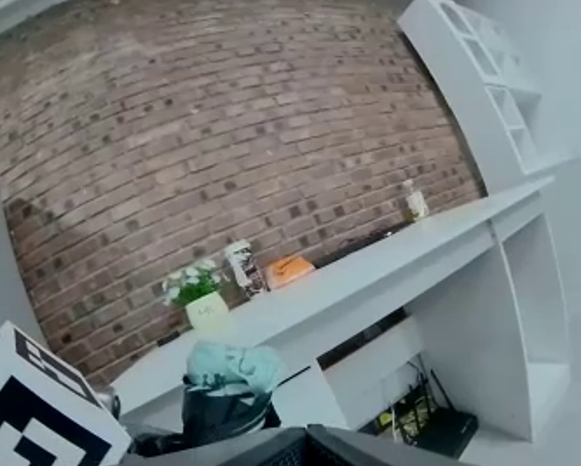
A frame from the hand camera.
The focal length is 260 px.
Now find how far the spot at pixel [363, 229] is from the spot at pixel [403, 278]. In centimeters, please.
64.4 centimeters.

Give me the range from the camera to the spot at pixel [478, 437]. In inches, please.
22.0 inches.

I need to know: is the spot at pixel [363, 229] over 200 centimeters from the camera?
No.

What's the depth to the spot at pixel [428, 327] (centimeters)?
76.8 centimeters.

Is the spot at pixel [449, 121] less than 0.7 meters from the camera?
No.

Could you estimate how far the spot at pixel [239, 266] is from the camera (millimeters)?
791 millimeters.

